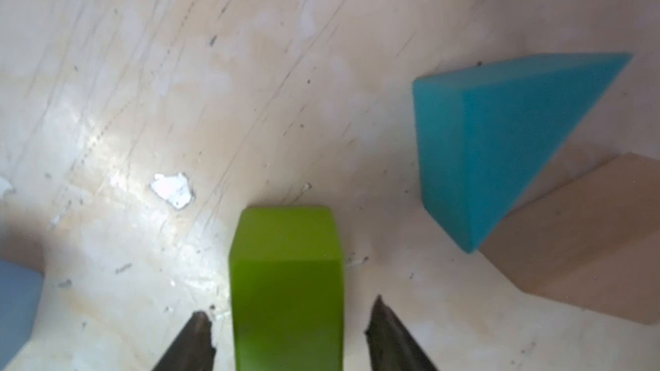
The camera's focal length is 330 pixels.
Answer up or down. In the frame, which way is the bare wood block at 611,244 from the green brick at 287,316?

up

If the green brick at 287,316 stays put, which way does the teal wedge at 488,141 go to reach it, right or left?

left

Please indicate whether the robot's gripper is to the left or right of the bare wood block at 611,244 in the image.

left

